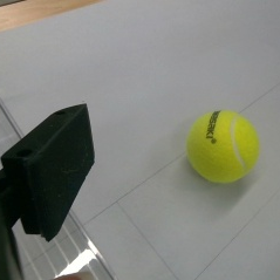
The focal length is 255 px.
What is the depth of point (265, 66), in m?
0.374
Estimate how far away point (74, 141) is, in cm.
8.6
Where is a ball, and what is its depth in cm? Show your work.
Location: (221, 145)
Edges: (186, 146), (259, 146)
Span in the image = 259 − 186 = 73 px
True span ≈ 6.3 cm
Distance from the camera = focal length × true span ÷ span in the image = 255 × 6.3 ÷ 73 = 22.0 cm
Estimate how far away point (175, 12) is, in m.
0.423
